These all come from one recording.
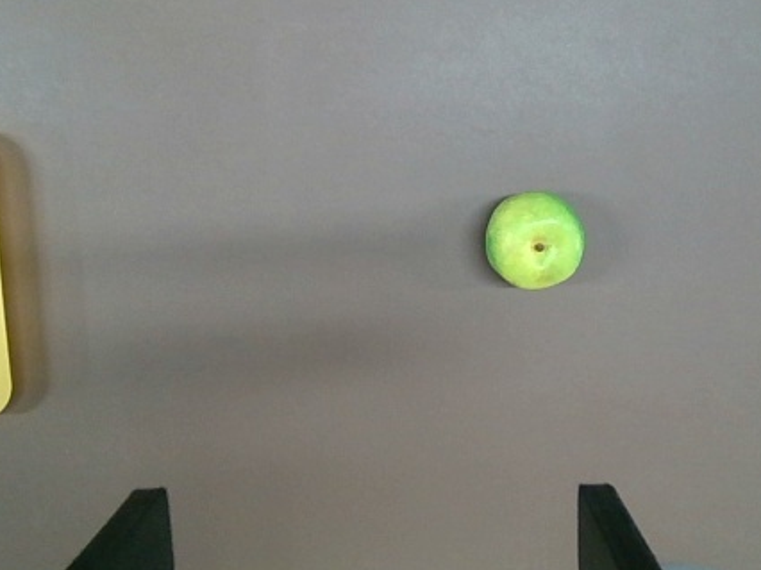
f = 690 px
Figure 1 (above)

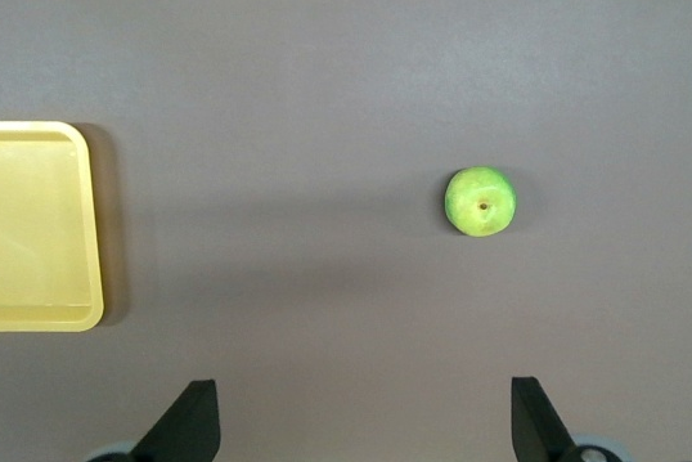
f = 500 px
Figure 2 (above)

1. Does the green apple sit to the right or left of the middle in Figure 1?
right
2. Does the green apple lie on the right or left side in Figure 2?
right
